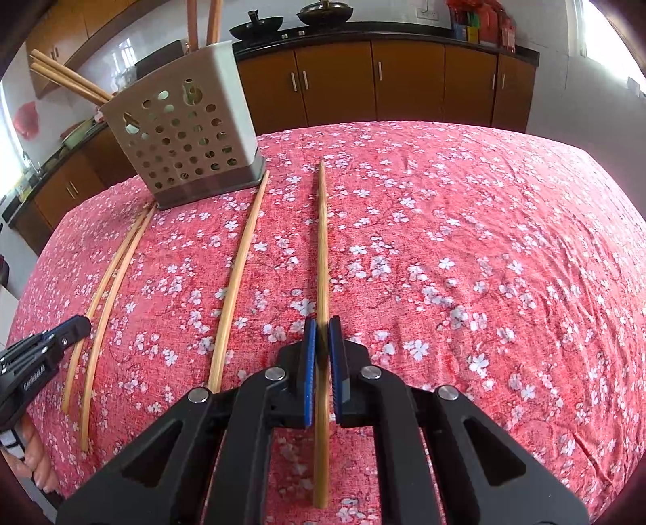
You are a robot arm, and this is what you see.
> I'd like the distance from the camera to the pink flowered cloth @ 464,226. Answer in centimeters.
16.8 centimeters, roughly.
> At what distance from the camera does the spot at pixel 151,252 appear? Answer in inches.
7.7 inches or so.
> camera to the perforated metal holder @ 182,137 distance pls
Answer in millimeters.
Estimated at 180 millimeters.
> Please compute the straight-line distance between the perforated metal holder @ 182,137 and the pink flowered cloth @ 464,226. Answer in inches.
Best guess: 9.9 inches.
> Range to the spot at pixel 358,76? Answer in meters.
Close to 1.013 meters.
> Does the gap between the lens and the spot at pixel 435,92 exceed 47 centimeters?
yes
